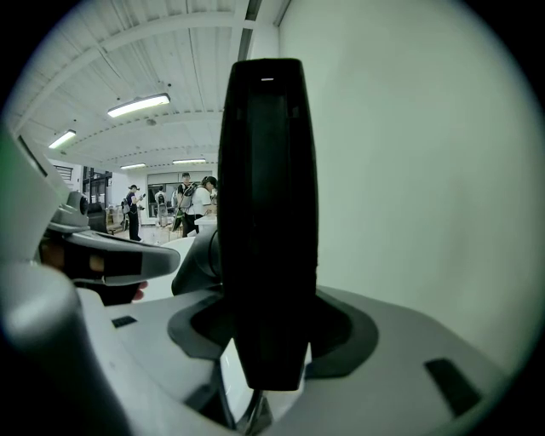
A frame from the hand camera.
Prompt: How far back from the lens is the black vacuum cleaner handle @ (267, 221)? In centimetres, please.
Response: 6.6 cm.

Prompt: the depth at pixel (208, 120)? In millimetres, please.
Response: 2123 mm.

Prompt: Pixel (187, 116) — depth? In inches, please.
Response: 77.0 in.

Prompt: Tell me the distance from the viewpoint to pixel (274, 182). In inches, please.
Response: 2.5 in.

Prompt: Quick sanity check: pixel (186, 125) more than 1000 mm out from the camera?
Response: Yes.

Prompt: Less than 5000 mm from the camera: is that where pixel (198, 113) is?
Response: Yes.

